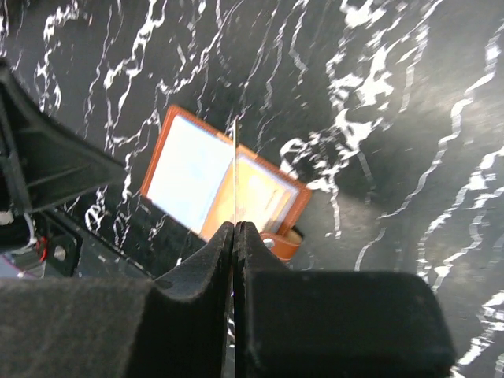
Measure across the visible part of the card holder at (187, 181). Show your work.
Actual span ≈ 17.3 cm
Edge pixels: (154, 150), (302, 240)
Apparent span = sqrt((302 - 154)^2 + (240 - 150)^2) = 173 px
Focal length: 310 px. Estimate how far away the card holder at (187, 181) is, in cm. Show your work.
Distance = focal length * actual span / apparent span = 310 * 17.3 / 173 = 31.0 cm
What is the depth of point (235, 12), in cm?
25.9
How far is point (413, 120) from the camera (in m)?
0.22
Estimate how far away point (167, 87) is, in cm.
30.1
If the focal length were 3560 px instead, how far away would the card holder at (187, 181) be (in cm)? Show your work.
Distance = focal length * actual span / apparent span = 3560 * 17.3 / 173 = 356.0 cm
